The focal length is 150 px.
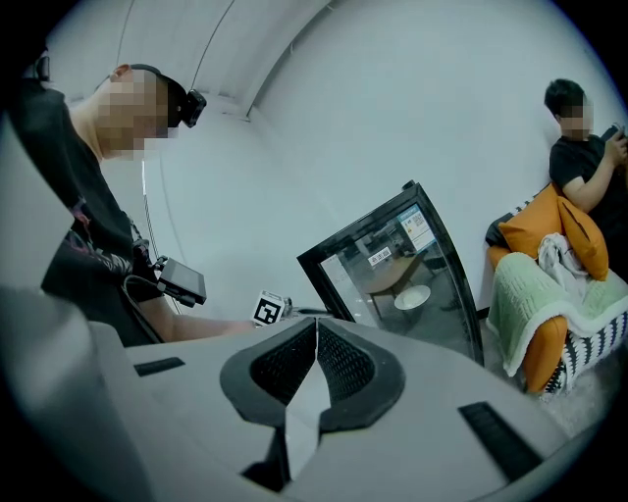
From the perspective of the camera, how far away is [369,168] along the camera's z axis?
33.57 inches

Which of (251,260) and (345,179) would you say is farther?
(345,179)

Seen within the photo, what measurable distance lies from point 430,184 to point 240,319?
116.9 centimetres

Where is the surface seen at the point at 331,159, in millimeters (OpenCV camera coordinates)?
(126, -641, 985)

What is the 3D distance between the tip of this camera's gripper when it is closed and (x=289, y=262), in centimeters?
74.5

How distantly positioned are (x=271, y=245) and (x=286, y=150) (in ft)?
3.057

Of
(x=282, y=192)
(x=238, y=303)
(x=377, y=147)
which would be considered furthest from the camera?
(x=282, y=192)

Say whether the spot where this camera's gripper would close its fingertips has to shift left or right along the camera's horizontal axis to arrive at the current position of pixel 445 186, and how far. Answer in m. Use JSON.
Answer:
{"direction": "right", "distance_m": 0.734}

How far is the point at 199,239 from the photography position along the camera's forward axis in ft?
1.898

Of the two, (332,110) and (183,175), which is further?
(332,110)

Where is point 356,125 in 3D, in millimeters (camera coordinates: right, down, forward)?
(287, -818, 805)

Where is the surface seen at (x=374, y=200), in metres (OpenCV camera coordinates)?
(0.391, -0.301, 0.895)

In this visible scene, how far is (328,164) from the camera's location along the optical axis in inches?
39.73

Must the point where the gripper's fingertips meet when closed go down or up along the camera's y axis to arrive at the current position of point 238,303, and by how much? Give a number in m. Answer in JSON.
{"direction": "down", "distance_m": 0.190}

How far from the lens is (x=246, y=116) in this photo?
4.361 feet

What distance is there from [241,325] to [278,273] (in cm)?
45.4

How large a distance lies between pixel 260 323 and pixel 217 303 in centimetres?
35.1

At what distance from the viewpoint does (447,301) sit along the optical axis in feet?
1.142

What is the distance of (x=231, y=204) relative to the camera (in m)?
0.763

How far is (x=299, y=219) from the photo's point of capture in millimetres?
1055

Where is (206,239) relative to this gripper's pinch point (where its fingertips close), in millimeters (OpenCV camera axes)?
(-491, -87, 494)

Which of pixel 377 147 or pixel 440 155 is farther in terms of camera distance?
pixel 377 147

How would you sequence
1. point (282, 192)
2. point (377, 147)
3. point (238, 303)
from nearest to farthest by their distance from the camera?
point (238, 303) < point (377, 147) < point (282, 192)

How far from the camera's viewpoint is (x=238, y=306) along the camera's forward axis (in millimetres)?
568

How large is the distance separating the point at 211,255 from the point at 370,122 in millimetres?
1187

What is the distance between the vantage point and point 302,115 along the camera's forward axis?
1002 mm

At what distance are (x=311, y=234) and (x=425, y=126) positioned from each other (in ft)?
3.281
